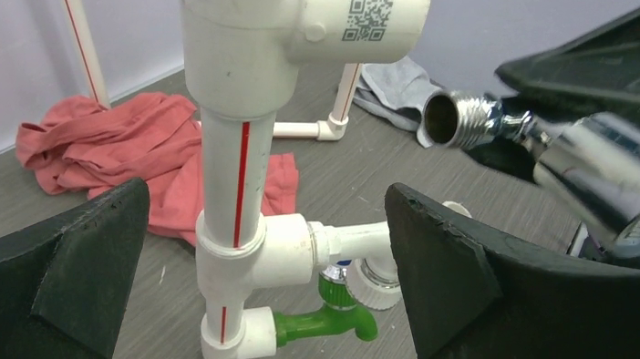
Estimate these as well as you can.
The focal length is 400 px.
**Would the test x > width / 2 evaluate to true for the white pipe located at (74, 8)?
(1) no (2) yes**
(1) no

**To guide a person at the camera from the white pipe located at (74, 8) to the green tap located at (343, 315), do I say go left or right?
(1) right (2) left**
(1) right

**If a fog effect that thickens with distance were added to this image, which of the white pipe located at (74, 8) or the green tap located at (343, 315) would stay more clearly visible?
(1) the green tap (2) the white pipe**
(1) the green tap

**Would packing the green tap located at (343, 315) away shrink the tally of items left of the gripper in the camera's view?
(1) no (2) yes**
(1) no

